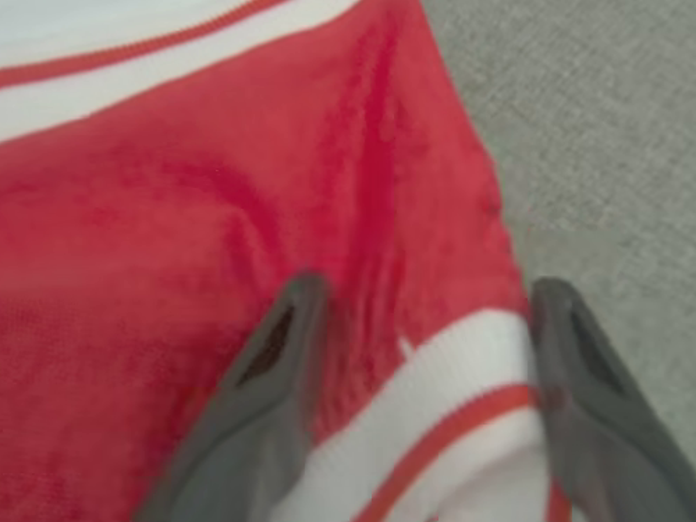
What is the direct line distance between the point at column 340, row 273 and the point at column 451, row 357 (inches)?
0.9 inches
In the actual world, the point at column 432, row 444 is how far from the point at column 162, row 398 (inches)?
1.4 inches
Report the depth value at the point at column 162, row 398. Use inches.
3.7 inches
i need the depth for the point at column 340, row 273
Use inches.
4.1 inches
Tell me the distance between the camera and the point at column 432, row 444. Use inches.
3.4 inches
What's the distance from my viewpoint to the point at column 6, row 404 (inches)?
3.6 inches
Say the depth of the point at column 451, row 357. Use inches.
3.6 inches
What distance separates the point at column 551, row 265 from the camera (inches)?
4.0 inches
